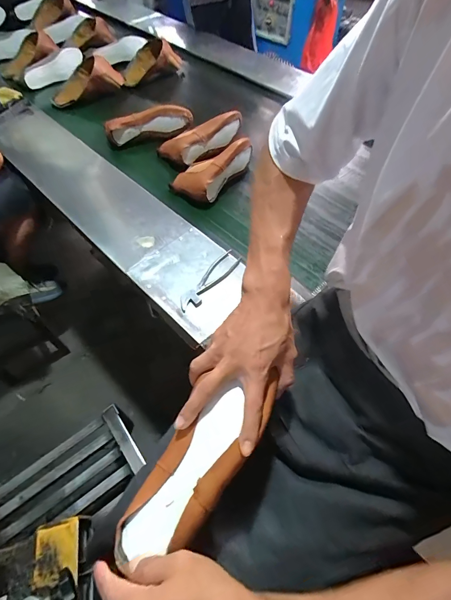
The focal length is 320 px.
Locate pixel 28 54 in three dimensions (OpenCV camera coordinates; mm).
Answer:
(-838, -1049, 1336)

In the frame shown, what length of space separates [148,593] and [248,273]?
33.0 centimetres

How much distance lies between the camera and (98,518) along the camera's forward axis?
34.67 inches

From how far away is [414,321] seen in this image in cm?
32.7

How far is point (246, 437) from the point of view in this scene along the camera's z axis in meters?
0.357

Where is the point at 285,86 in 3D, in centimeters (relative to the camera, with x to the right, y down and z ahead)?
(27.2, -97.3, 144.8)

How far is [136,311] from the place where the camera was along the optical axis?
1.715 m

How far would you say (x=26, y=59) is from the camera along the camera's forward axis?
52.42 inches

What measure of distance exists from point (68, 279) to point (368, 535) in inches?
59.91

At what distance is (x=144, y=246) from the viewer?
32.59 inches

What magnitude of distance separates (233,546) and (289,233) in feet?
1.321

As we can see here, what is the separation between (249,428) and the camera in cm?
35.9

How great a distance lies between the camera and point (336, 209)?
3.069 ft

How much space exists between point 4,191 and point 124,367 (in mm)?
860

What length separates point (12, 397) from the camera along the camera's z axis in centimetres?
129.3

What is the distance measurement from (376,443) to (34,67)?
1.668 metres

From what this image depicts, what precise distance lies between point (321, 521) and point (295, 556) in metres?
0.051

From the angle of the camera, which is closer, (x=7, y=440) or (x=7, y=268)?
(x=7, y=268)

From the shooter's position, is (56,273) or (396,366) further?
(56,273)

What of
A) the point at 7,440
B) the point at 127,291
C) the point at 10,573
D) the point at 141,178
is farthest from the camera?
the point at 127,291

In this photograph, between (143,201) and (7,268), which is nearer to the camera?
(143,201)

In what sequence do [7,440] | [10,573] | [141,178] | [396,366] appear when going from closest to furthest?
[396,366] < [10,573] < [141,178] < [7,440]

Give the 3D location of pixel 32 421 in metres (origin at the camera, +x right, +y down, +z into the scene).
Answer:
(-0.798, 0.500, 1.338)
